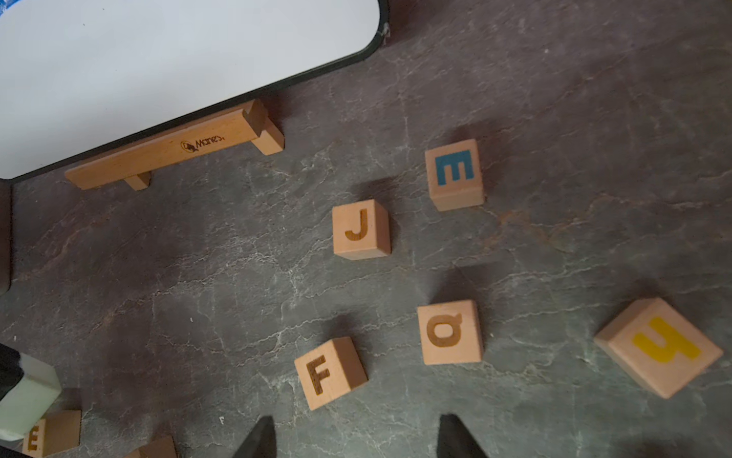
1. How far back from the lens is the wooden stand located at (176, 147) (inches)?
Approx. 9.8 in
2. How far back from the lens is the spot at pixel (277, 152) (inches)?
Approx. 11.2 in
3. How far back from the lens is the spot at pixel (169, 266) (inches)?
Approx. 12.0 in
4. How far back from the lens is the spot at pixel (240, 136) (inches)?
Approx. 9.3 in
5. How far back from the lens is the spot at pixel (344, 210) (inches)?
Approx. 8.6 in
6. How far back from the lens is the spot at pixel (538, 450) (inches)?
Approx. 7.2 in
